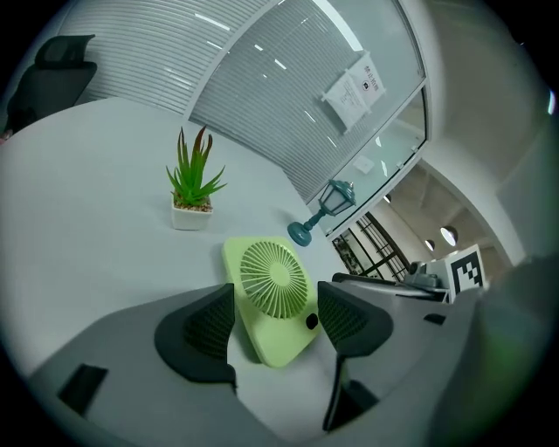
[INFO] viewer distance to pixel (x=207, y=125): 20 in
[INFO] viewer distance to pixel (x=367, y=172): 63 in
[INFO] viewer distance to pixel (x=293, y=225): 13 in
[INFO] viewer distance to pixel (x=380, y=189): 59 in
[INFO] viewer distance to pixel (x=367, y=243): 117 in
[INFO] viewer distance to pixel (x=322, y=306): 3 in
